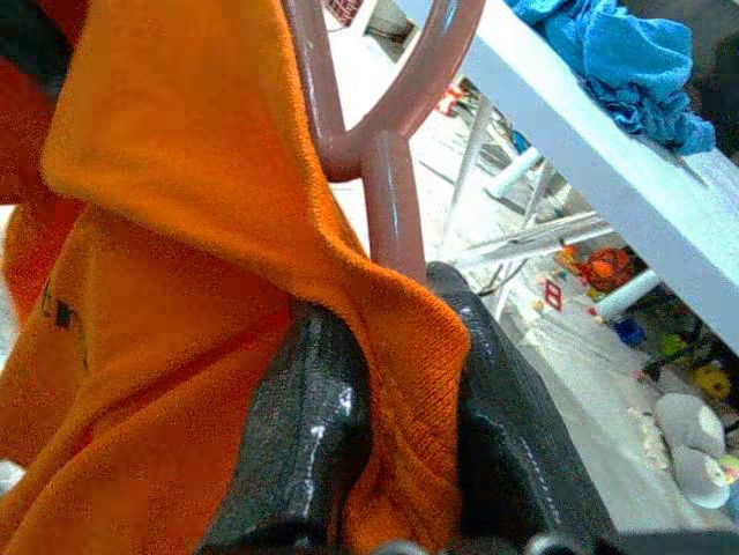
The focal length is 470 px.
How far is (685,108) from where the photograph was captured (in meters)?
0.61

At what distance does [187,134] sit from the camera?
102 millimetres

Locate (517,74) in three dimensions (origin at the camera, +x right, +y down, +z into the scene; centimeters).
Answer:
(15.6, -20.5, 48.3)

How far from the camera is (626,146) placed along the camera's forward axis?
518 millimetres

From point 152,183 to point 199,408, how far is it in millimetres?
49

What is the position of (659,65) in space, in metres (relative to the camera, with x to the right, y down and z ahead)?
(0.357, -0.253, 0.568)

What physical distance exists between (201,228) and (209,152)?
18 millimetres

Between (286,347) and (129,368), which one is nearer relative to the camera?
(286,347)

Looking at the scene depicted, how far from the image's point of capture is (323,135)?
8.0 centimetres

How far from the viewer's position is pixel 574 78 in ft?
1.97

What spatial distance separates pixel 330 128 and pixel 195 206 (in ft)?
0.10

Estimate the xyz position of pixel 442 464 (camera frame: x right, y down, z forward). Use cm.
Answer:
(0.9, 2.4, 5.8)

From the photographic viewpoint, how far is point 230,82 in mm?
94

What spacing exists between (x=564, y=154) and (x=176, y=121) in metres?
0.45

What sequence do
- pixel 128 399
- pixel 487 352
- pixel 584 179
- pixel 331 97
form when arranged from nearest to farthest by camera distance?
pixel 487 352 → pixel 331 97 → pixel 128 399 → pixel 584 179

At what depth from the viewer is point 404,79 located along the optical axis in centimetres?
7.3

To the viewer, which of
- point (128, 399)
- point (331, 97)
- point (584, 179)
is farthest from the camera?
point (584, 179)

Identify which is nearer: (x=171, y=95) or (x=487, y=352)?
(x=487, y=352)

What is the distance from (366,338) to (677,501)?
1.66 metres

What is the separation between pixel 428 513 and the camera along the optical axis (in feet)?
0.19

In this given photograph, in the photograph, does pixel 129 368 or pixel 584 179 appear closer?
pixel 129 368

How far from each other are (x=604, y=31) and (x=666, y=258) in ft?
1.01

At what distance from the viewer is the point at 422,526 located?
58 millimetres
